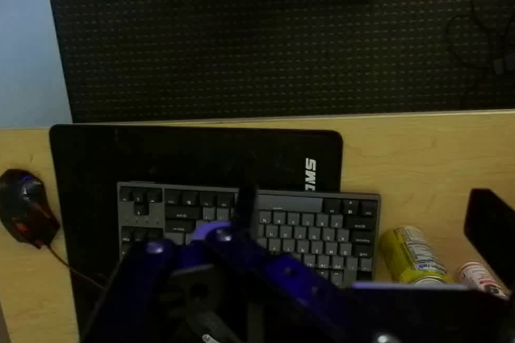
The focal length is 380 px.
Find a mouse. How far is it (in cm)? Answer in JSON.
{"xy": [30, 223], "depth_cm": 53.3}
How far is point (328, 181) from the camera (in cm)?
51.1
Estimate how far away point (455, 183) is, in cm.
50.6
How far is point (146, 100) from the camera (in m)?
1.269
